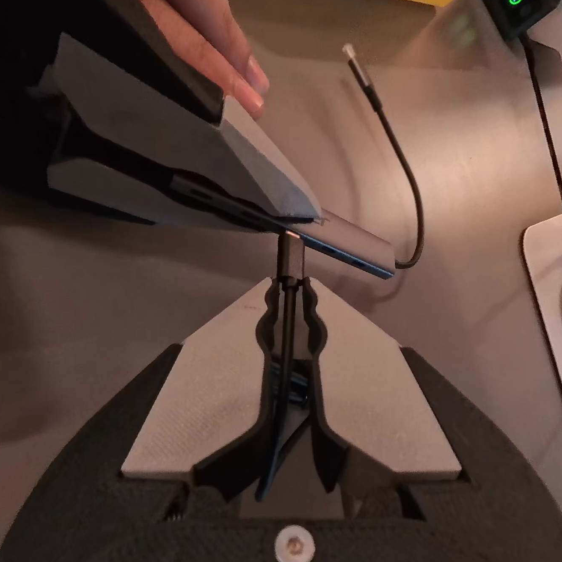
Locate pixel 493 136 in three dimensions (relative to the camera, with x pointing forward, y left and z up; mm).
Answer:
(367, -224, 148)

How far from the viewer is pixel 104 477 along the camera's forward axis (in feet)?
0.198

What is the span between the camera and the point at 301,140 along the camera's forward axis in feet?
0.776

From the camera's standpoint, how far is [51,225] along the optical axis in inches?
6.16

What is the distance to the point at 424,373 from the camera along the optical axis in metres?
0.083

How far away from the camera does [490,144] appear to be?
36.1cm

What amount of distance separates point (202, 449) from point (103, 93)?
0.097 m

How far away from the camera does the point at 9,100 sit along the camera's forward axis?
0.103 m

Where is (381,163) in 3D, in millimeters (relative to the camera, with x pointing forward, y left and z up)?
(272, -79, 88)

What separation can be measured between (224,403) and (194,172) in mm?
89

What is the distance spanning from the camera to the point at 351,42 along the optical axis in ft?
0.921

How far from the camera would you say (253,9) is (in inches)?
9.39

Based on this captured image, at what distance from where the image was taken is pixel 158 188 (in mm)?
133

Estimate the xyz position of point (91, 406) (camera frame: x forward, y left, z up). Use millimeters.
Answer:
(147, 82, -56)

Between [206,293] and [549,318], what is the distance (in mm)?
371
